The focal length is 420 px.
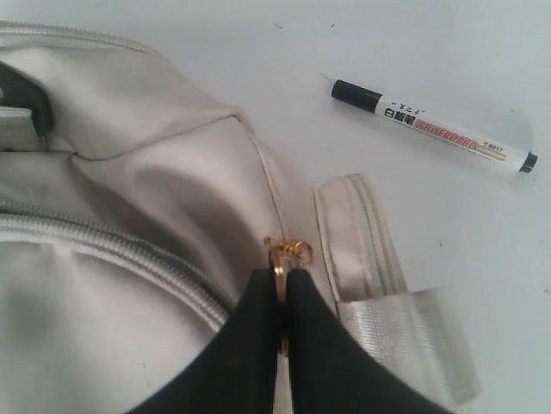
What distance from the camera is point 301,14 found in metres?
0.335

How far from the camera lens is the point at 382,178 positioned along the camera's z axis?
289 mm

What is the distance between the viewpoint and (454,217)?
274 mm

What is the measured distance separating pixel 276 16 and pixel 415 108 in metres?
0.132

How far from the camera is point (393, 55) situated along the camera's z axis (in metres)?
0.311

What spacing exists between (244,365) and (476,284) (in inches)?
9.07

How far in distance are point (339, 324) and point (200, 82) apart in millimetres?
280

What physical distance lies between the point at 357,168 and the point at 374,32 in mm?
107

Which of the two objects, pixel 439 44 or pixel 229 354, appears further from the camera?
pixel 439 44

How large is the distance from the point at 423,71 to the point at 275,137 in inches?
4.51

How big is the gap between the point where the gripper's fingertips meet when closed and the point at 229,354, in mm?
45

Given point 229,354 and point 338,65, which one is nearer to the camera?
point 229,354

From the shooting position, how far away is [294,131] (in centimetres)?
31.0

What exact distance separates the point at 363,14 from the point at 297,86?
7.5 cm

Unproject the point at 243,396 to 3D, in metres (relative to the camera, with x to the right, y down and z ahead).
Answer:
(-0.005, 0.031, 0.063)

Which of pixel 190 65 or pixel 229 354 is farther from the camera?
pixel 190 65

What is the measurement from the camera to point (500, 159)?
0.270m

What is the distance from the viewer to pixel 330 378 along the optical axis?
0.224 ft

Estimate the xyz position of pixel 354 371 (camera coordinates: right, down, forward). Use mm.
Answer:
(13, 30, 70)

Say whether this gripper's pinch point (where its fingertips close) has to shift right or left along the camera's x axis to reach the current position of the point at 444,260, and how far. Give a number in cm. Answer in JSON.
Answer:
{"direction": "right", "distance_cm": 10.5}

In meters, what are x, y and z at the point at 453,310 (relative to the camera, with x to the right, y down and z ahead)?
(0.109, 0.074, 0.259)

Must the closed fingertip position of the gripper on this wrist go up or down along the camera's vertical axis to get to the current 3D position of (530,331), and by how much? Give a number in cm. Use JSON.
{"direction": "down", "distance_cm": 5.1}

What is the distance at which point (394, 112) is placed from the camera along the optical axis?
11.26 inches

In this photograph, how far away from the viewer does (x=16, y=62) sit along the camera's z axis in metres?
0.178

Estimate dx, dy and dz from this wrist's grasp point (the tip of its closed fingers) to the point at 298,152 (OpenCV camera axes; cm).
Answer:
(1.6, -5.8, 18.6)
